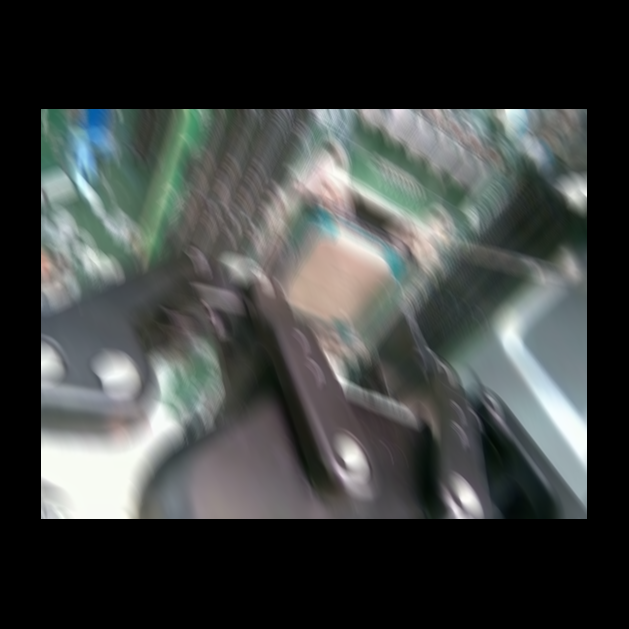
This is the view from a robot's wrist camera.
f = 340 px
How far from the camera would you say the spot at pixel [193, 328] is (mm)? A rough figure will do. That's 99mm.
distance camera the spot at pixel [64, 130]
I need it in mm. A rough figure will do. Roughly 112mm.
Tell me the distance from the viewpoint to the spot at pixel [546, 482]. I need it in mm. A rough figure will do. Its depth is about 87mm.
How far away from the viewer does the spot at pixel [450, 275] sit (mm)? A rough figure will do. I'd estimate 164mm.
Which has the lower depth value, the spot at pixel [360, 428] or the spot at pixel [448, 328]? That's the spot at pixel [360, 428].
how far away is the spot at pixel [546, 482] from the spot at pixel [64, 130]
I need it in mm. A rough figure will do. Around 180mm, point to point.
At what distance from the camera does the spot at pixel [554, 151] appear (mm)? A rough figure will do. Close to 132mm.
